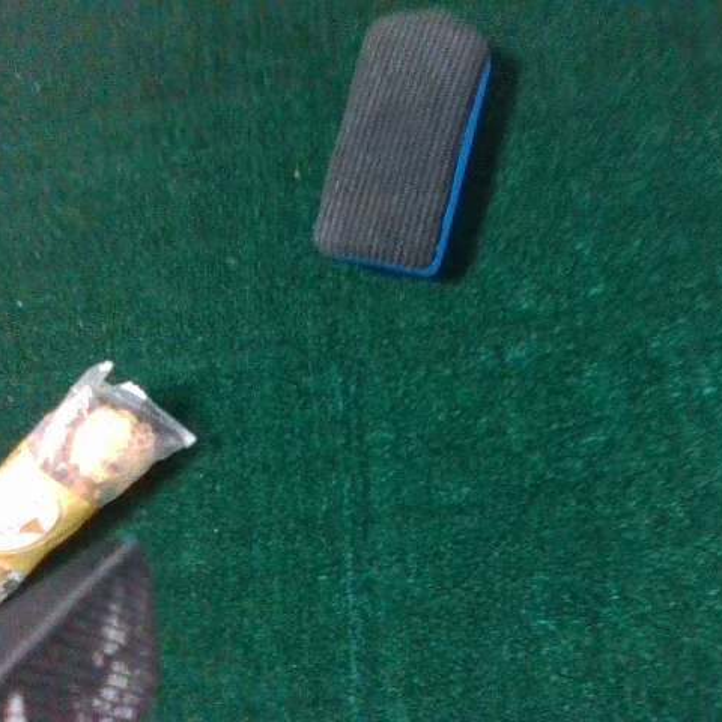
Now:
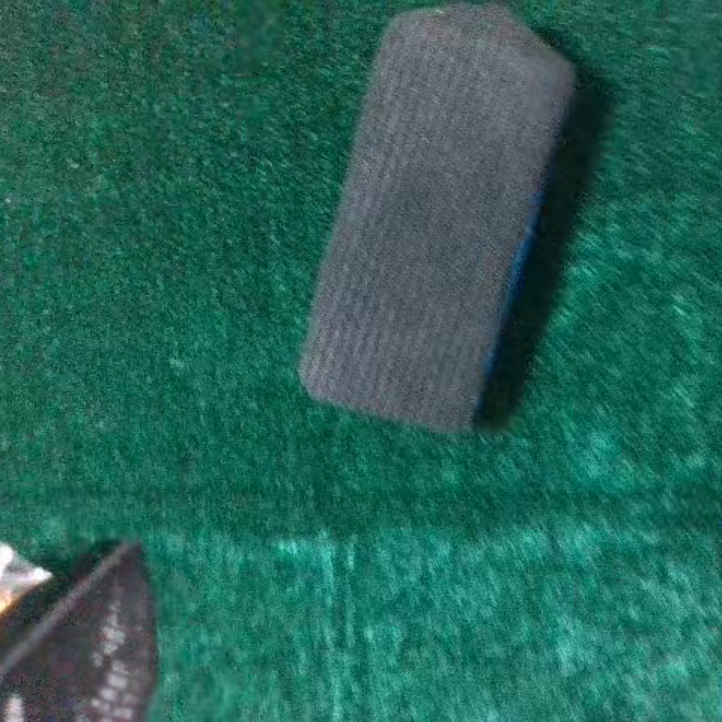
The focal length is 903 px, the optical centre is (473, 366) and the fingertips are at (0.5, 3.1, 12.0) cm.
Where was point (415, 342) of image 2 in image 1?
[392, 203]
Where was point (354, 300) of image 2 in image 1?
[350, 178]
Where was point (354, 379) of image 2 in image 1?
[350, 231]
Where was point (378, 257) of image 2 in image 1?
[365, 151]
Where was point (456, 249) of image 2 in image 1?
[417, 142]
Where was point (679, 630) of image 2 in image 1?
[595, 410]
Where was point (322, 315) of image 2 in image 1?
[329, 193]
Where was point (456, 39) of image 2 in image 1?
[412, 25]
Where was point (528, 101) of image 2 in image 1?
[459, 55]
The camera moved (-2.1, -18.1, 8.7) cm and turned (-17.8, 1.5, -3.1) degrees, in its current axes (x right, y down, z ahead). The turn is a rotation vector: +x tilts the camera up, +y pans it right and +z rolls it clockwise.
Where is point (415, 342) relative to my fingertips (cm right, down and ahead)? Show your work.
In image 1: (392, 203)
Lens distortion: small
With the camera's turn undone = (392, 203) rotated by (17.8, -1.5, 3.1) degrees = (375, -121)
Disparity in y = -121 - 342 = -463 px
Pixels from centre = -121 - 366 = -487 px
Depth = (focal length · move down - pixels from centre · move ahead) / disparity = (903 · (-18.1) - (-487) · 8.7) / (-463) = (-16344.3 - (-4236.9)) / (-463) = -12107.4 / (-463) = 26.1 cm
Right of the camera = (x - centre x) · depth / focal length = (415 - 473) · 26.1 / 903 = -1.7 cm
Down from the camera = (y - centre y) · depth / focal length = (342 - 366) · 26.1 / 903 = -0.7 cm
Offset = (right, down, depth) - fingertips = (-1.7, -0.7, 26.1) - (0.5, 3.1, 12.0) = (-2.2, -3.8, 14.1) cm
Would the fingertips close on that exact spot? no
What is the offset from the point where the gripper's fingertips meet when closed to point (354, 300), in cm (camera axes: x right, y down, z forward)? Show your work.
In image 1: (350, 178)
Lens distortion: small
With the camera's turn undone = (350, 178) rotated by (17.8, -1.5, 3.1) degrees = (328, -156)
Disparity in y = -156 - 300 = -456 px
Pixels from centre = -156 - 366 = -522 px
Depth = (focal length · move down - pixels from centre · move ahead) / disparity = (903 · (-18.1) - (-522) · 8.7) / (-456) = (-16344.3 - (-4541.4)) / (-456) = -11802.9 / (-456) = 25.9 cm
Right of the camera = (x - centre x) · depth / focal length = (354 - 473) · 25.9 / 903 = -3.4 cm
Down from the camera = (y - centre y) · depth / focal length = (300 - 366) · 25.9 / 903 = -1.9 cm
Offset = (right, down, depth) - fingertips = (-3.4, -1.9, 25.9) - (0.5, 3.1, 12.0) = (-3.9, -5.0, 13.9) cm
Would the fingertips close on that exact spot? no
